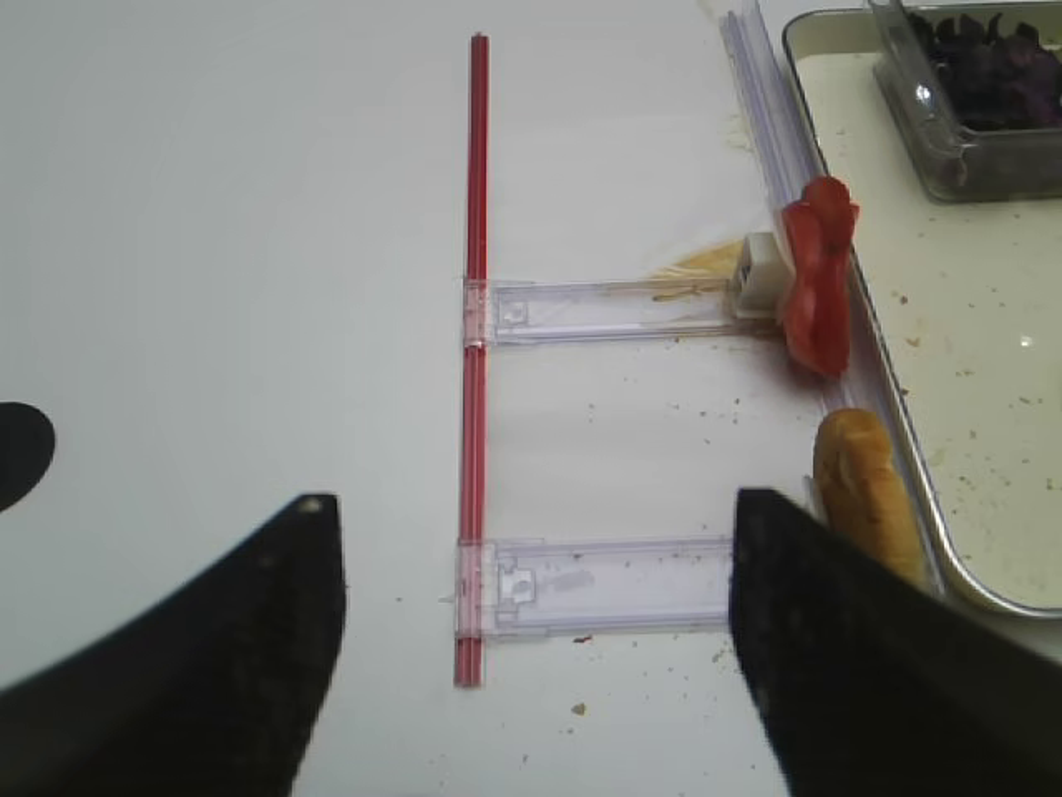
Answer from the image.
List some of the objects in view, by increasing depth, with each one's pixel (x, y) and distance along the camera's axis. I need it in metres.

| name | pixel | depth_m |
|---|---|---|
| brown bread roll | [865, 500] | 0.261 |
| red rod | [468, 664] | 0.317 |
| clear plastic holder | [526, 588] | 0.333 |
| black round object | [27, 435] | 0.380 |
| metal tray | [931, 276] | 0.410 |
| clear plastic holder | [495, 312] | 0.411 |
| clear plastic container | [954, 161] | 0.422 |
| purple grape bunch | [993, 80] | 0.434 |
| clear plastic strip | [785, 155] | 0.463 |

